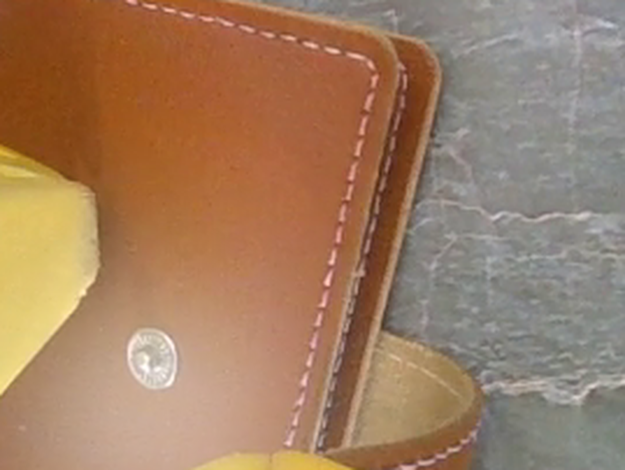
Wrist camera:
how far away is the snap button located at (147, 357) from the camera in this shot 5 inches
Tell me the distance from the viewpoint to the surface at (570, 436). 5 inches
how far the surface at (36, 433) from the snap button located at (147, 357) 1 inch
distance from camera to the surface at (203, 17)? 5 inches
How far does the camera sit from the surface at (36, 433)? 6 inches
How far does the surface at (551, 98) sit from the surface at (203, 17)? 2 inches
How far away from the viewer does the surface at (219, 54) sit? 5 inches
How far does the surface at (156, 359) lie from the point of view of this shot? 5 inches
